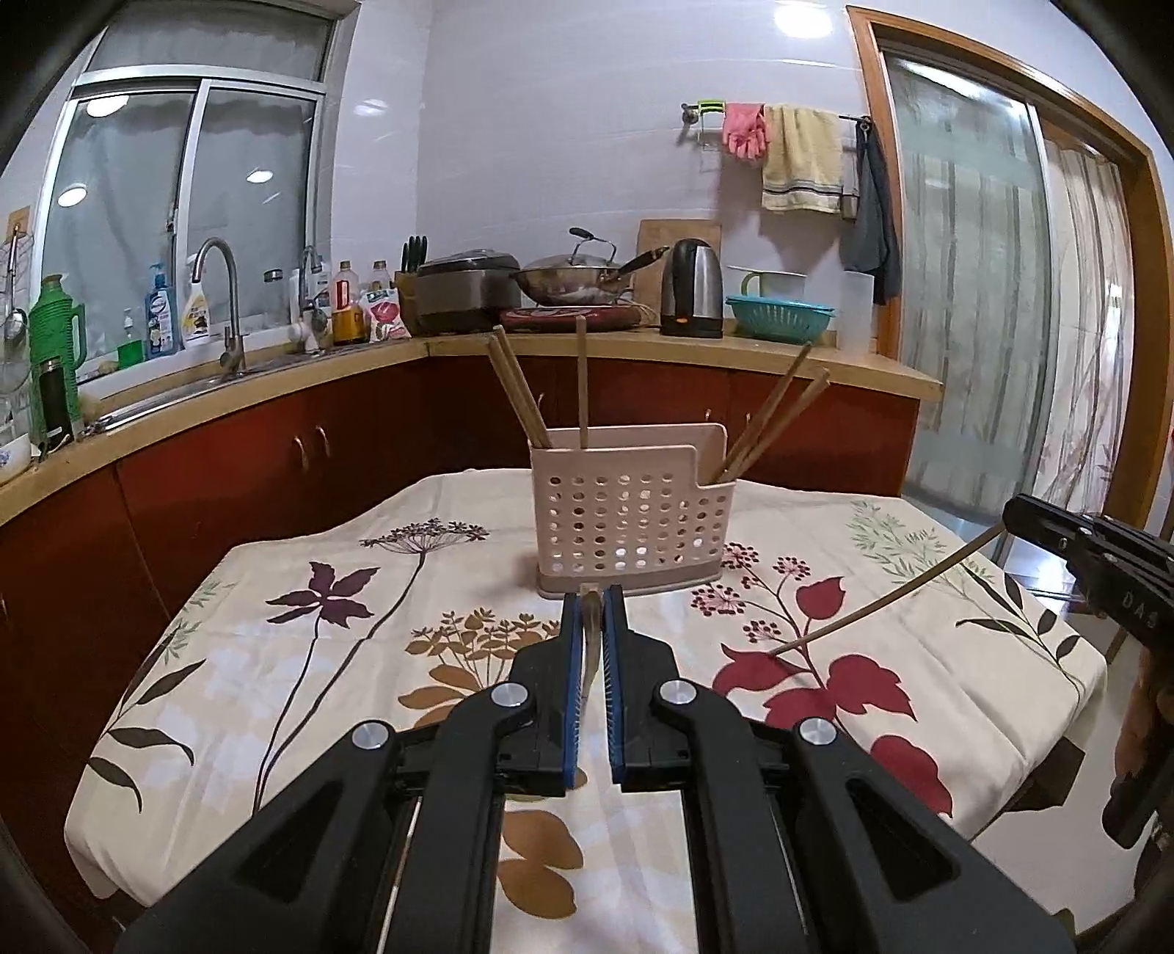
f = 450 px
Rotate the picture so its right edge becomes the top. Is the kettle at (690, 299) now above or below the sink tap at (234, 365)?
above
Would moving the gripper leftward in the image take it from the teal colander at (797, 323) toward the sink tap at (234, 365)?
yes
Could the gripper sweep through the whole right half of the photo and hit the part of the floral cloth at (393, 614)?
no
